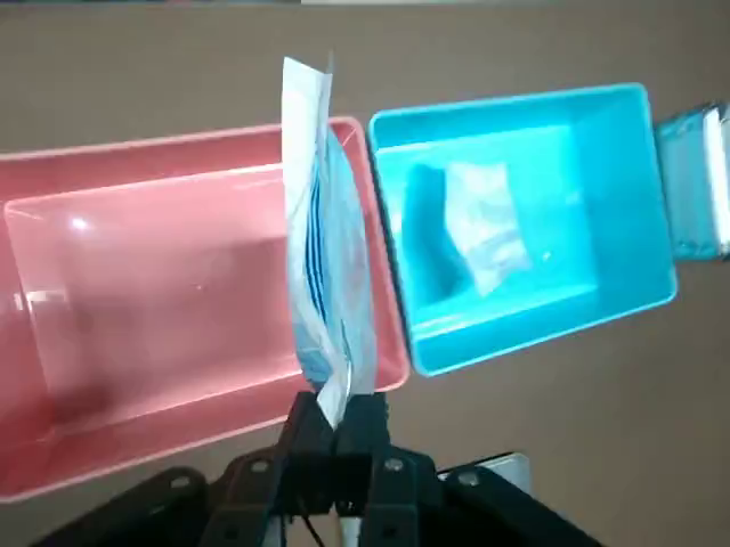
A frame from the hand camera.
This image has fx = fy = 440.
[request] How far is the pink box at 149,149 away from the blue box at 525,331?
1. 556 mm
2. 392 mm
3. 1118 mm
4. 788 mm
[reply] 2.
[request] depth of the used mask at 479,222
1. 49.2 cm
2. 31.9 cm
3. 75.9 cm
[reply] 1.
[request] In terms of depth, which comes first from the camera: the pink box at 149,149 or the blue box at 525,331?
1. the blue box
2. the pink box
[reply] 2.
